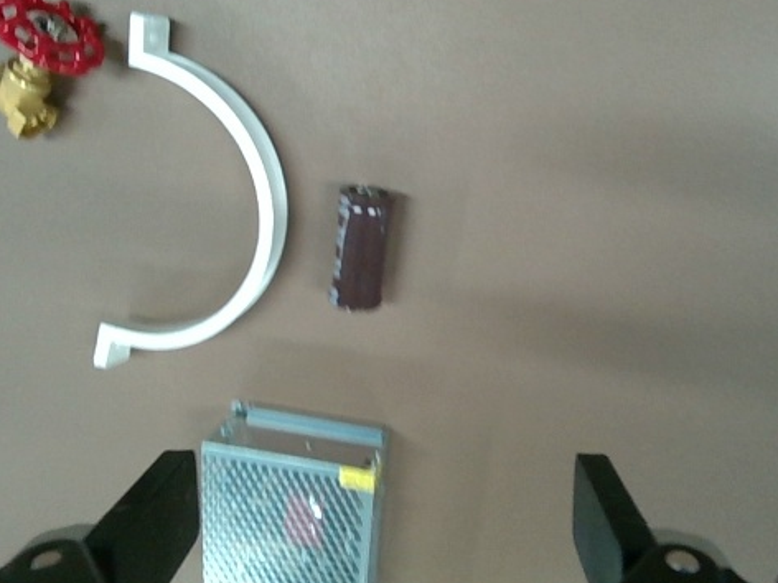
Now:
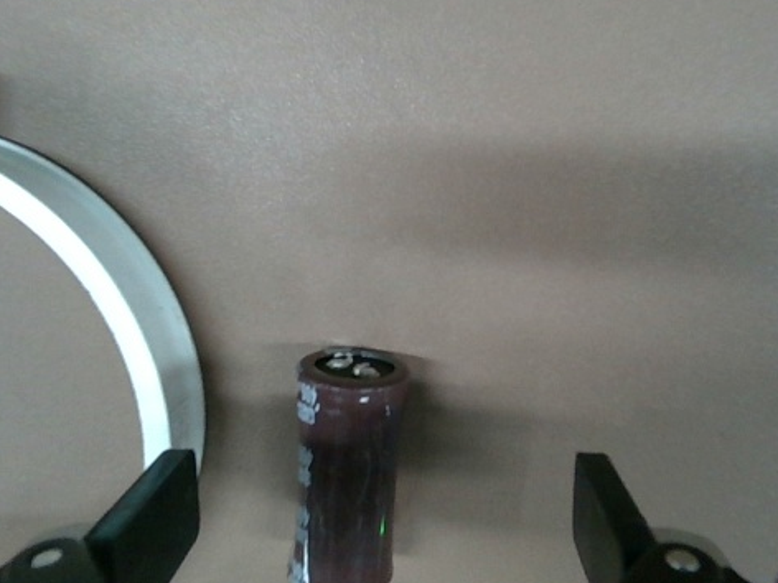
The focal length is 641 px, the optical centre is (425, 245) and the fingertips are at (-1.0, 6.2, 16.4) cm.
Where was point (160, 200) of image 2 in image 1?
[271, 99]
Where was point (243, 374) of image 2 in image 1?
[307, 196]
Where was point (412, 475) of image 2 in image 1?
[395, 257]
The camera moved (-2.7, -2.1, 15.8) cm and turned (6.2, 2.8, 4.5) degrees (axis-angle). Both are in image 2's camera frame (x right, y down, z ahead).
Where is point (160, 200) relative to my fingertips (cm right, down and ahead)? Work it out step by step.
Match in image 1: (271, 99)
Lens distortion: small
Without the rotation = (271, 99) rotated by (-6.2, -2.8, -4.5) degrees = (232, 183)
Shift in x = 232 - 160 = 72 px
Pixels from centre = 232 - 425 = -193 px
Depth = (focal length × move right - pixels from centre × move ahead) / shift = (641 × (-2.7) - (-193) × 15.8) / 72 = (-1730.7 - (-3049.4)) / 72 = 1318.7 / 72 = 18.3 cm
Right of the camera = (x - centre x) × depth / focal length = (160 - 425) × 18.3 / 641 = -7.6 cm
Down from the camera = (y - centre y) × depth / focal length = (200 - 245) × 18.3 / 641 = -1.3 cm
From the fingertips = (right, down, depth) - fingertips = (-7.6, -1.3, 18.3) - (-1.0, 6.2, 16.4) = (-6.6, -7.5, 1.9) cm
Between the fingers? no
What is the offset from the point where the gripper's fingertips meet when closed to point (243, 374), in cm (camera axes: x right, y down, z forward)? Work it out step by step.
Match in image 1: (307, 196)
Lens distortion: small
Without the rotation = (307, 196) rotated by (-6.2, -2.8, -4.5) degrees = (274, 276)
Shift in y = 276 - 374 = -98 px
Pixels from centre = 276 - 245 = 31 px
Depth = (focal length × move down - pixels from centre × move ahead) / shift = (641 × (-2.1) - 31 × 15.8) / (-98) = (-1346.1 - 489.8) / (-98) = -1835.9 / (-98) = 18.7 cm
Right of the camera = (x - centre x) × depth / focal length = (243 - 425) × 18.7 / 641 = -5.3 cm
Down from the camera = (y - centre y) × depth / focal length = (374 - 245) × 18.7 / 641 = 3.8 cm
From the fingertips = (right, down, depth) - fingertips = (-5.3, 3.8, 18.7) - (-1.0, 6.2, 16.4) = (-4.3, -2.4, 2.3) cm
Between the fingers? no
